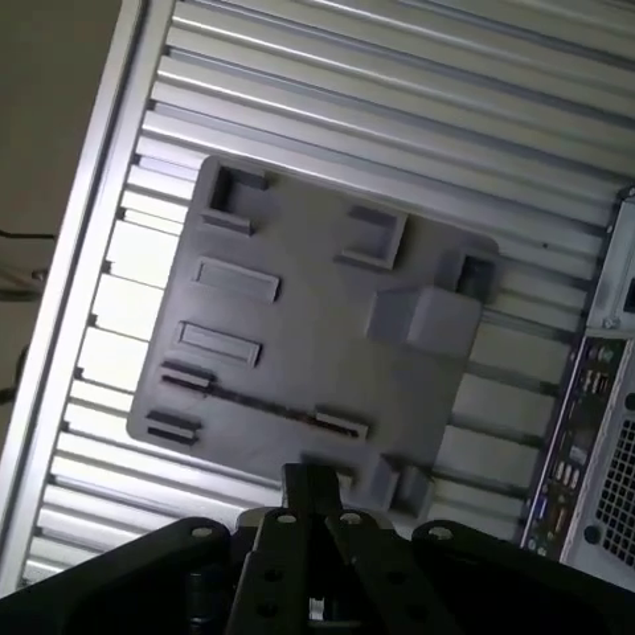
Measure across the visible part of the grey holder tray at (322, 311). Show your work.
Physical size ≈ 21.5 cm
Edge pixels: (165, 292), (459, 380)
Size in the image = √((459 - 165)² + (380 - 292)²) = 307 px
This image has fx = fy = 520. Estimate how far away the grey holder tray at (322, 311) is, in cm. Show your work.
Depth = focal length · physical size / size in the image = 520 · 21.5 / 307 = 36.4 cm
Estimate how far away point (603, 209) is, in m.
0.37
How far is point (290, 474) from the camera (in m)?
0.15
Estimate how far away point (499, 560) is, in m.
0.10
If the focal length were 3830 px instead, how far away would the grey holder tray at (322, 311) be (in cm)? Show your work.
Depth = focal length · physical size / size in the image = 3830 · 21.5 / 307 = 268.2 cm
